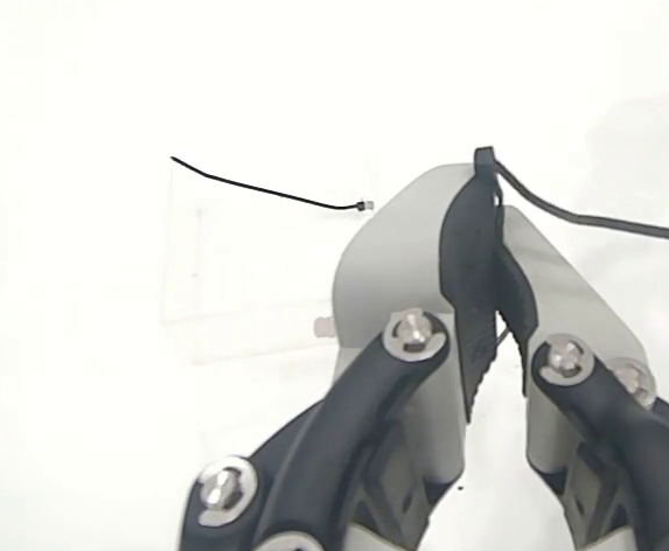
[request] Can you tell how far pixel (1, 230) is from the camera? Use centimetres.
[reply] 31.5
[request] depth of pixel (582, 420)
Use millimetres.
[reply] 78
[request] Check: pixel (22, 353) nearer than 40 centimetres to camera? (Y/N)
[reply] Y.
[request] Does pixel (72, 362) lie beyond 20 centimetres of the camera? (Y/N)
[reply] Y.
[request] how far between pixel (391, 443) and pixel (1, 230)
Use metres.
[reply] 0.287
